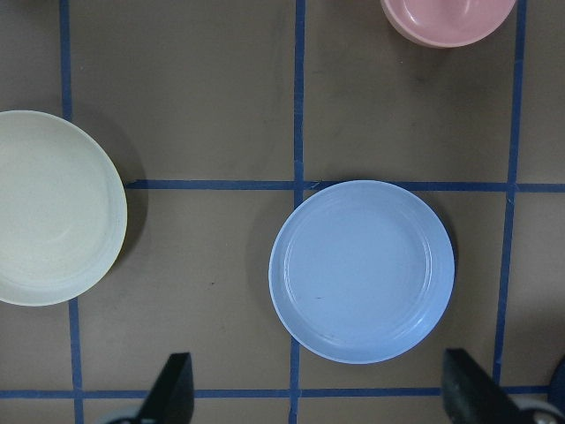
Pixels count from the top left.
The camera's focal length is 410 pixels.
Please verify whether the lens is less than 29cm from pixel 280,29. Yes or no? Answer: no
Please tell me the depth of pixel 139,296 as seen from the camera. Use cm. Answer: 45.6cm
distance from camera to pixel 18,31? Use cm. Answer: 42.3cm
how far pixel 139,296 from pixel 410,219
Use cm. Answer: 31.2cm
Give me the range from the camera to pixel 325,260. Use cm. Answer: 45.6cm
